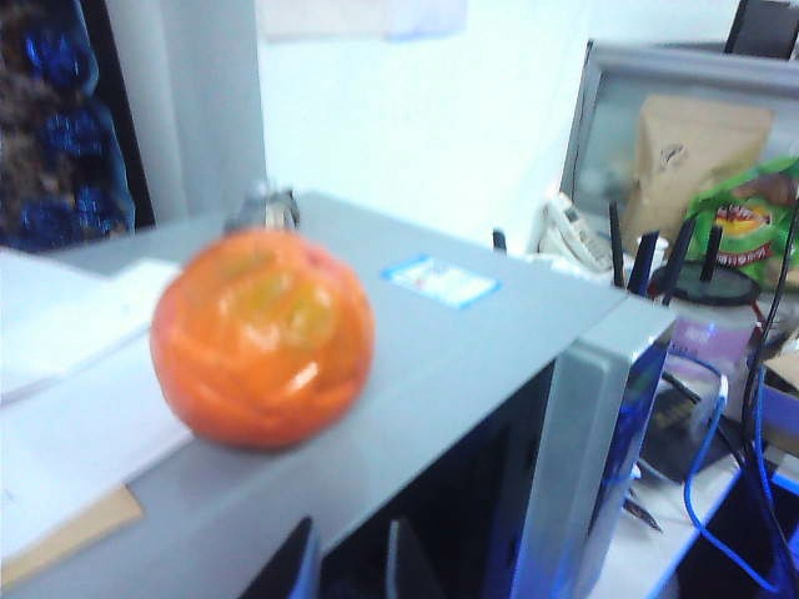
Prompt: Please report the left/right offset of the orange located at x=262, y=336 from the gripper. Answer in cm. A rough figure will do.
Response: Left by 4 cm

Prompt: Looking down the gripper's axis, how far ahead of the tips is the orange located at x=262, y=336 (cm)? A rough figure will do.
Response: 8 cm

